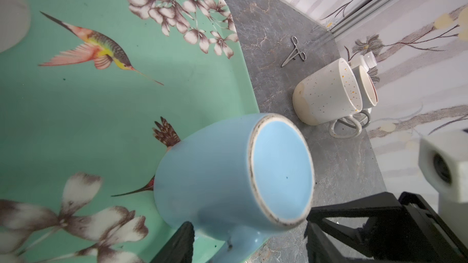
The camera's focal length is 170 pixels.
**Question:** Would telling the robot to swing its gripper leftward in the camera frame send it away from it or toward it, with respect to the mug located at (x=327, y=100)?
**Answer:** away from it

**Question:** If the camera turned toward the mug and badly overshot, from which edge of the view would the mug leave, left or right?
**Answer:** left

